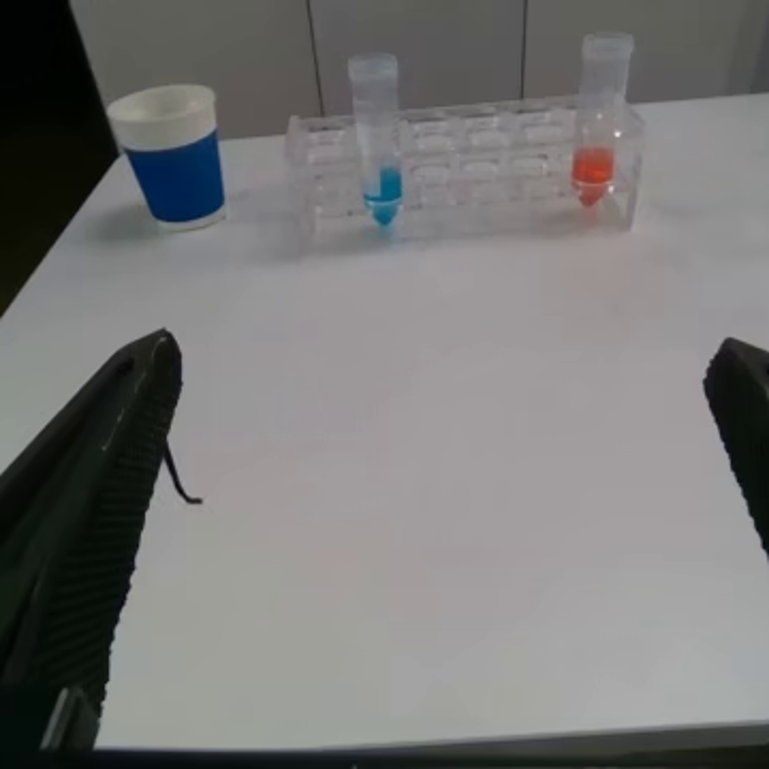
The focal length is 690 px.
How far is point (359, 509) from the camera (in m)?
0.318
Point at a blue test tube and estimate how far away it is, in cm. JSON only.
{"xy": [374, 71], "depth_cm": 43.6}
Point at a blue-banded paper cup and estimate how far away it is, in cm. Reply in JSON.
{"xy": [161, 116], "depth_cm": 52.9}
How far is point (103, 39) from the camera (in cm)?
120.6
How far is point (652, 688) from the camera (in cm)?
24.5
